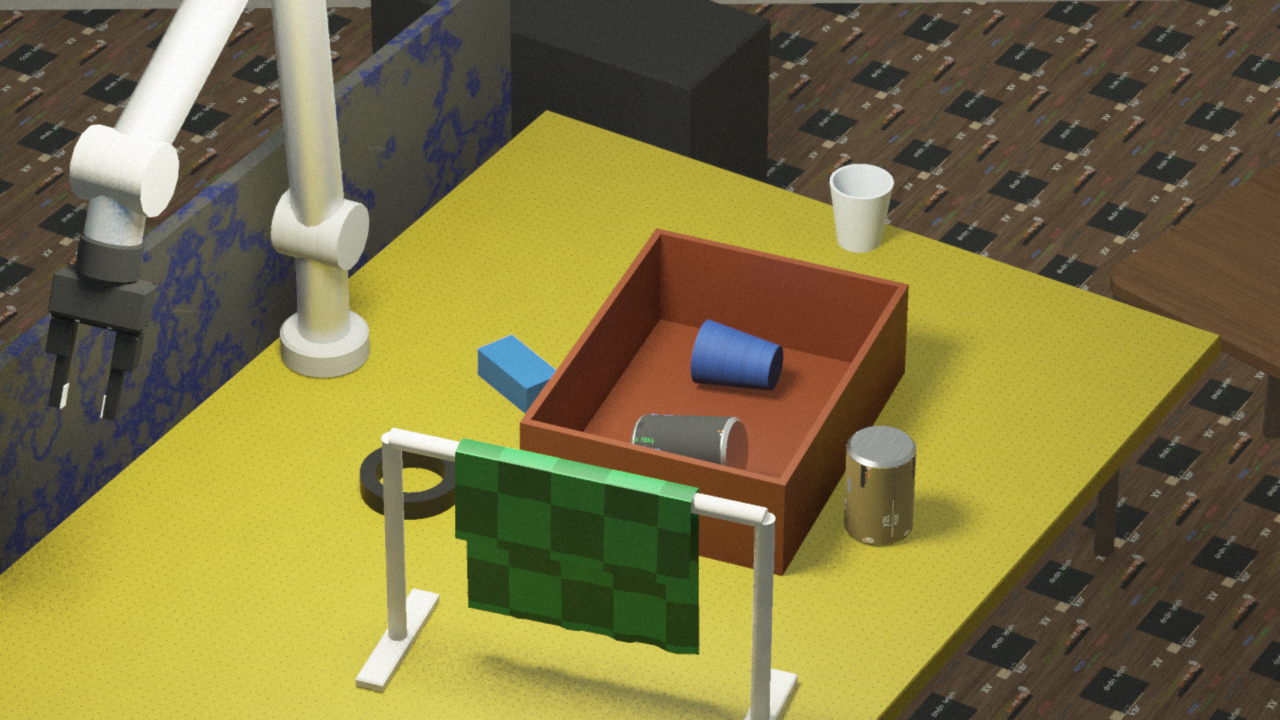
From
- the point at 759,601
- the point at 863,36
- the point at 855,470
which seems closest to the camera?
the point at 759,601

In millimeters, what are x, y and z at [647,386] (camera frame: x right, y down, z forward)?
(8, 30, 5327)

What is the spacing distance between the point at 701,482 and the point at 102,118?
104.96 inches

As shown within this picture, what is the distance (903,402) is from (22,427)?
0.974 m

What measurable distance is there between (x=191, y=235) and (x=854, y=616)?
34.50 inches

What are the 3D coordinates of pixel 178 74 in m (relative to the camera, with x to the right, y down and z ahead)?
(-0.466, -0.288, 4.827)

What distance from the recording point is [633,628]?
4.858 meters

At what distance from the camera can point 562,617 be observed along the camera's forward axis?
4.880 meters

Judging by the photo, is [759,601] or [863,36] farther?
[863,36]

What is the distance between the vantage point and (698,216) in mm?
5612

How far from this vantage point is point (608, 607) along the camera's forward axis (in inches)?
191.07

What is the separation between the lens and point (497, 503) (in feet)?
15.696

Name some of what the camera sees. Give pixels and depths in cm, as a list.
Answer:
- block (514,371): 529.1 cm
- can (879,485): 504.5 cm

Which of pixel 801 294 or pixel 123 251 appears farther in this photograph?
pixel 801 294

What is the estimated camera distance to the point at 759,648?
4.779 metres

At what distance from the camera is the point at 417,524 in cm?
512.3

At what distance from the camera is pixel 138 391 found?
208.32 inches

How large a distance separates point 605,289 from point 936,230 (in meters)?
1.816
